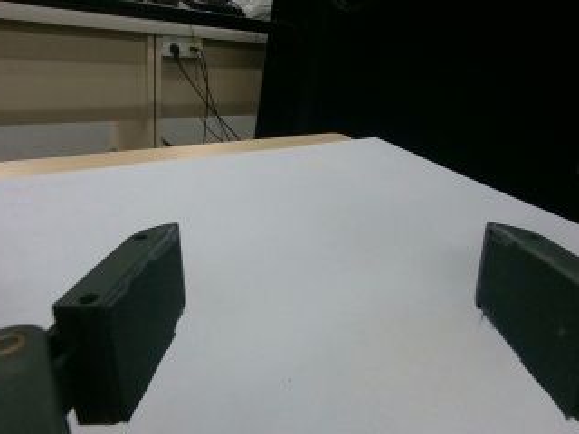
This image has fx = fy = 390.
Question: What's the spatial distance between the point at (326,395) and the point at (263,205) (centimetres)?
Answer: About 24.2 centimetres

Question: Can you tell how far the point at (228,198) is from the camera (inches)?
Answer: About 17.3 inches

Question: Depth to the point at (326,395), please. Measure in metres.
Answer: About 0.232 metres

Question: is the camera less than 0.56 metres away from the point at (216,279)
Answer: Yes

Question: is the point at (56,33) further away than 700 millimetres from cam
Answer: Yes

